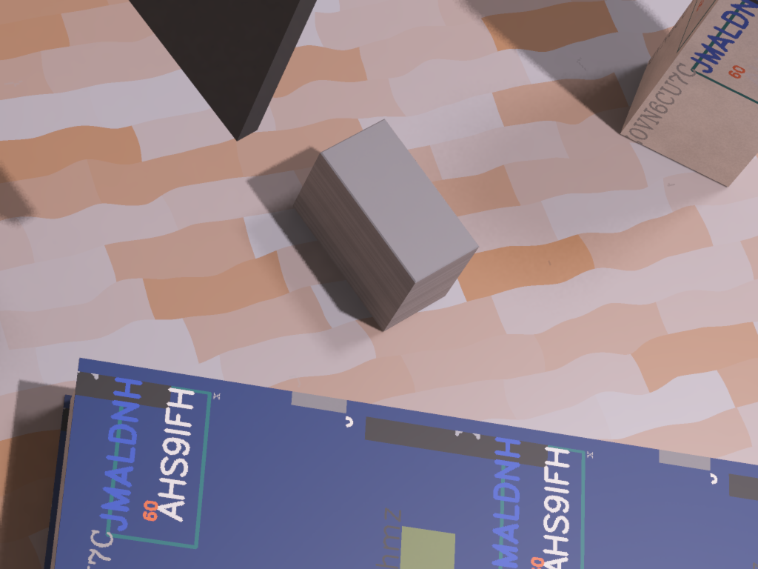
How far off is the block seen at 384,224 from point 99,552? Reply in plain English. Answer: That's roughly 15.2 centimeters.
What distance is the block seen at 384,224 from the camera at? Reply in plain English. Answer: 79.6 centimeters, roughly.
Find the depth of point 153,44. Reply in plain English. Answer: Roughly 85.1 centimeters.
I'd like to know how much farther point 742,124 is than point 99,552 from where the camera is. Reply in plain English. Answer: Approximately 12.9 centimeters.
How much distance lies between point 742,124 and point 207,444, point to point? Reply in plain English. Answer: About 24.1 centimeters, straight-line.
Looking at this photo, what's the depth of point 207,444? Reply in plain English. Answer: 75.4 centimeters.
